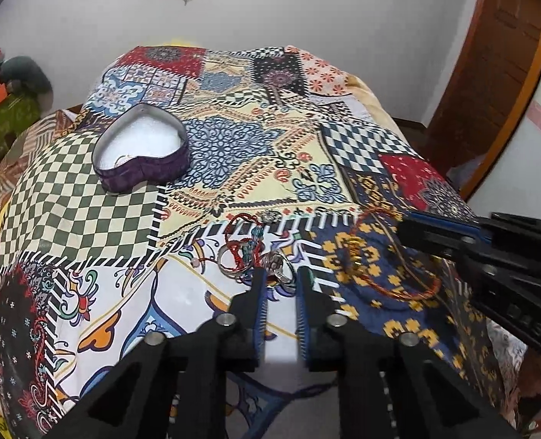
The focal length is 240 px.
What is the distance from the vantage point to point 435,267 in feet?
0.443

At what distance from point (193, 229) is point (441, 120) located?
2149 mm

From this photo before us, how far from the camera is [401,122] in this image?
1743mm

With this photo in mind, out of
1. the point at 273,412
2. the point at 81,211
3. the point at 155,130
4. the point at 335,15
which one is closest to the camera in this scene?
the point at 273,412

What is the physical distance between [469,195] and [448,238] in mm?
1239

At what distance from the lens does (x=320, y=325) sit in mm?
75

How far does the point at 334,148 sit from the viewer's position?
0.809 ft

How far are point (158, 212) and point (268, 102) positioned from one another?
25.8 centimetres

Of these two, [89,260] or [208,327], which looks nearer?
[208,327]

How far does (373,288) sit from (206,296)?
0.096 metres

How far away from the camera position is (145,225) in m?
0.178

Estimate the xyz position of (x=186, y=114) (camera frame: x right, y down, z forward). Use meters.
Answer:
(-0.113, -0.139, 0.280)

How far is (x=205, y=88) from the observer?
1.573 ft

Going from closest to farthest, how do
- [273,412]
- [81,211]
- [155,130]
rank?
[273,412] < [81,211] < [155,130]

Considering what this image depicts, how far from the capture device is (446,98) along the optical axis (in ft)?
4.475

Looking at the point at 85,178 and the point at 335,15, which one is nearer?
the point at 85,178

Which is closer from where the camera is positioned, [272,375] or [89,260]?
[272,375]

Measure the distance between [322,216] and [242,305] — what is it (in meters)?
0.098

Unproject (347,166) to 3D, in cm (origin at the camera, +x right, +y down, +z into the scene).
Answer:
(8.2, -5.6, 23.7)

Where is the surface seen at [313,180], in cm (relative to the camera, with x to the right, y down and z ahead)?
(3.7, -3.3, 19.9)

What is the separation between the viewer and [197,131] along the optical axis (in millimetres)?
249

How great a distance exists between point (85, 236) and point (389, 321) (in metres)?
0.239

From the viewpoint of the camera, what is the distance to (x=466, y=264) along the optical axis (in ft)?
0.259
